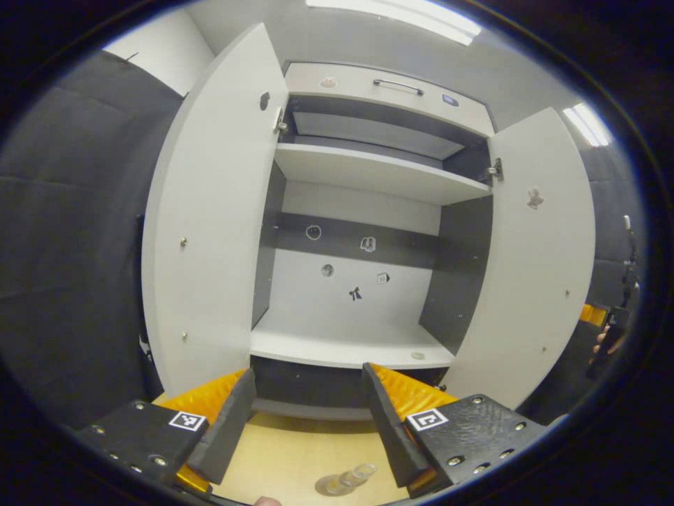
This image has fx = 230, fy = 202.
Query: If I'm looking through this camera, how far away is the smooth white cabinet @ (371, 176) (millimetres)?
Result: 511 millimetres.
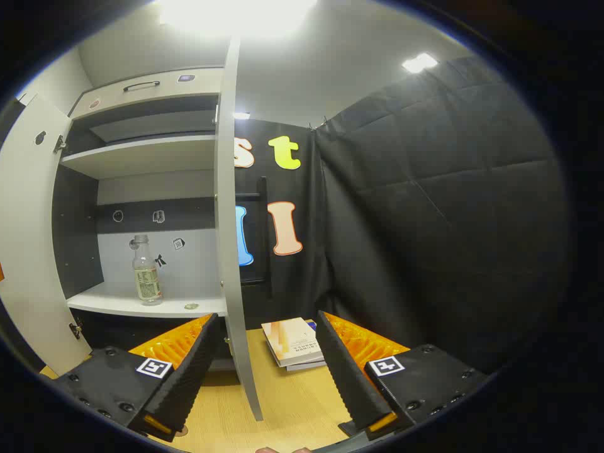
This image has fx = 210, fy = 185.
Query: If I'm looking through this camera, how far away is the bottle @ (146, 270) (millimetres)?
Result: 335 millimetres.
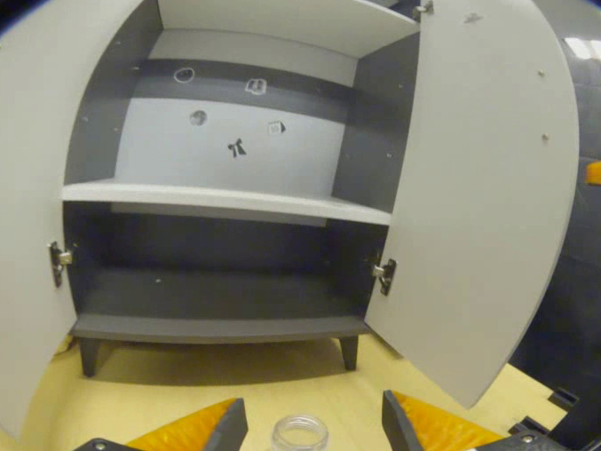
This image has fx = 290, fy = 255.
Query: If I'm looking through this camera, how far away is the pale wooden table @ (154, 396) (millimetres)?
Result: 317 millimetres.
